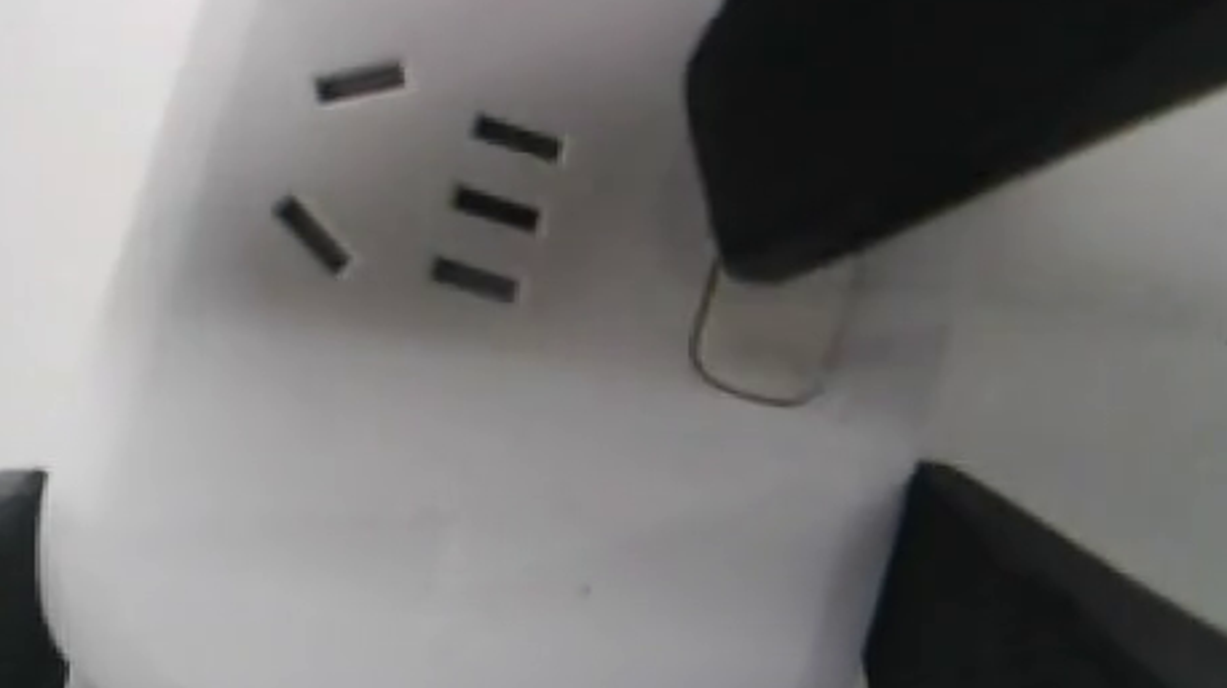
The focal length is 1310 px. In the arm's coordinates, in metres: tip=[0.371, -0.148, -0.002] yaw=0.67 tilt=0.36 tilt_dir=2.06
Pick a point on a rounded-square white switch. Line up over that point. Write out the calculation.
Rounded-square white switch: at (764, 338)
Where the gripper would land: (477, 615)
Offset right in the image ≈ 0.023 m
Offset up in the image ≈ 0.026 m
Image right, in the arm's axes = (cos(yaw), sin(yaw)) = (cos(0.67), sin(0.67)) = (0.784, 0.621)
Image up, in the arm's axes = (-sin(yaw), cos(yaw)) = (-0.621, 0.784)
Move = offset right · image right + offset up · image up = 0.023 · (0.784, 0.621) + 0.026 · (-0.621, 0.784) = (0.002, 0.035) m
New position = tip + move = (0.371, -0.148) + (0.002, 0.035) = (0.373, -0.113) m
Distance to move = √(0.002² + 0.035²) = 0.035 m
Lined up before moving (within 0.02 m)? 0.035 ≥ 0.02, so no
